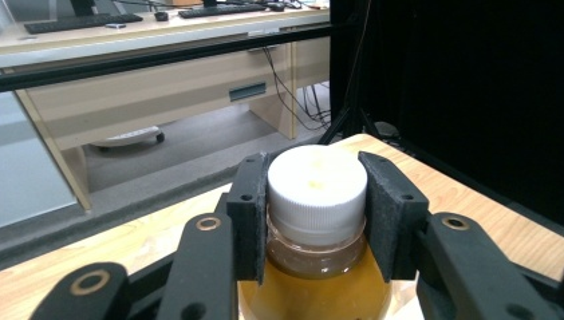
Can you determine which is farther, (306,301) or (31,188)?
(31,188)

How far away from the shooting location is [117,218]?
1324mm

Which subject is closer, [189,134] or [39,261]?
[39,261]

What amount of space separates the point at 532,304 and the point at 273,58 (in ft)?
5.250

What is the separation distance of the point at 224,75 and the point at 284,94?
40.2 cm

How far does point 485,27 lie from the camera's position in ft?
3.518

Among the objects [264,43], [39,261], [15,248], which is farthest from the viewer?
[15,248]

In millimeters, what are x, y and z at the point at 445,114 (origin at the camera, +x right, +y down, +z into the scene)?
(748, -209, 1320)

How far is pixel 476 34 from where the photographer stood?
110.8 centimetres

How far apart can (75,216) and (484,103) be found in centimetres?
185.1

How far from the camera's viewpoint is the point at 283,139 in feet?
6.122

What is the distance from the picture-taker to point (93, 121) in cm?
123.1

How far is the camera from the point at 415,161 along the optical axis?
58.2 cm

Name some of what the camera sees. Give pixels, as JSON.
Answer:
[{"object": "white screw cap", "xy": [316, 184]}]

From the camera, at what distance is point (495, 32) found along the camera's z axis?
1050mm

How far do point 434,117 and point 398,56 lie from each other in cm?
35.2

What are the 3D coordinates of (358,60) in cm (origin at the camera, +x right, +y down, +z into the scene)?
(36.6, -47.5, 138.5)

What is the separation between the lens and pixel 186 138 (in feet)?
6.279
